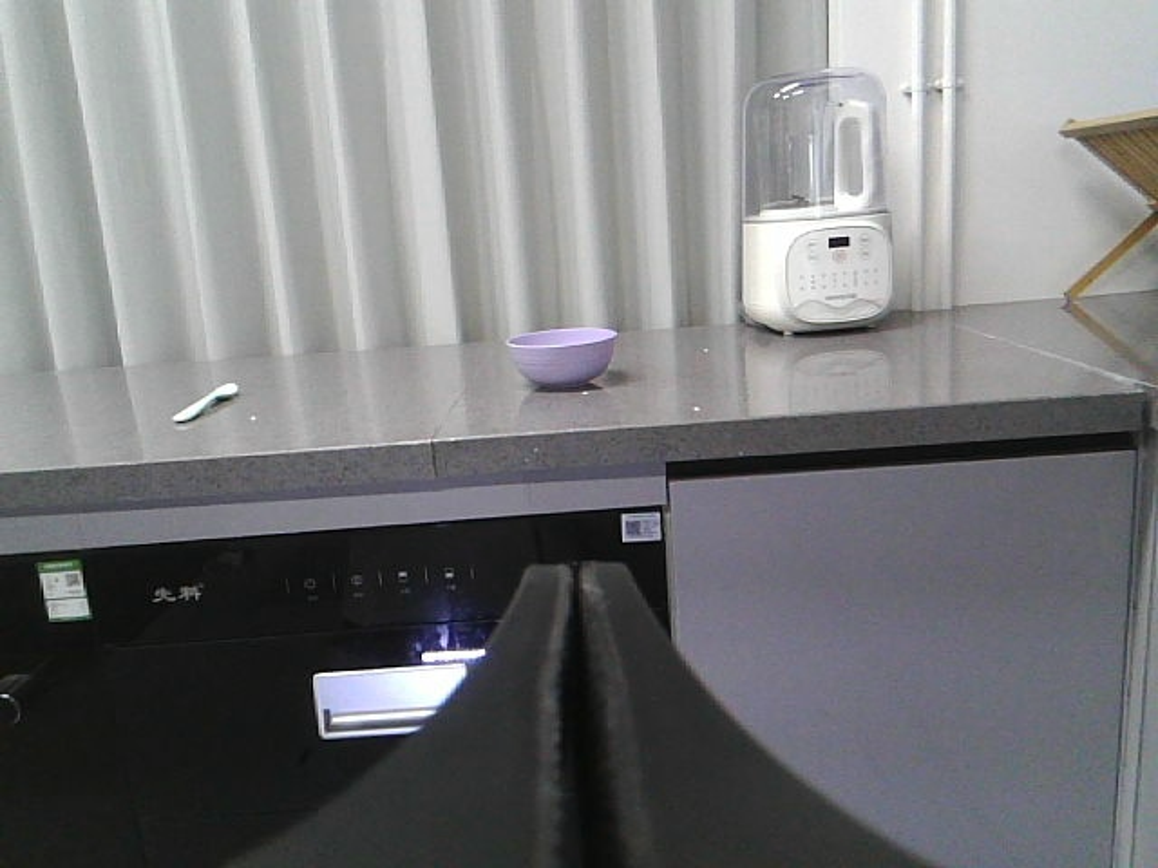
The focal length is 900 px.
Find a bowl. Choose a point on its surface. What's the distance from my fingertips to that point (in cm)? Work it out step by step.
Where the fingertips would meet: at (583, 629), depth ≈ 12.0 cm
Bowl: at (556, 357), depth ≈ 102.1 cm
Ahead = object depth - fingertip depth = 102.1 - 12.0 = 90.1 cm
Right of the fingertips ≈ -3.0 cm
Down from the fingertips ≈ -8.5 cm
Distance = √(ahead² + right² + down²) = √(90.1² + (-3.0)² + (-8.5)²) = 90.5 cm
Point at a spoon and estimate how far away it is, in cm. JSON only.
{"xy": [227, 389], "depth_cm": 115.8}
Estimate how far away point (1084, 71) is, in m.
1.398
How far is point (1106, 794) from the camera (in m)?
0.970
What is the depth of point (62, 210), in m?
1.493
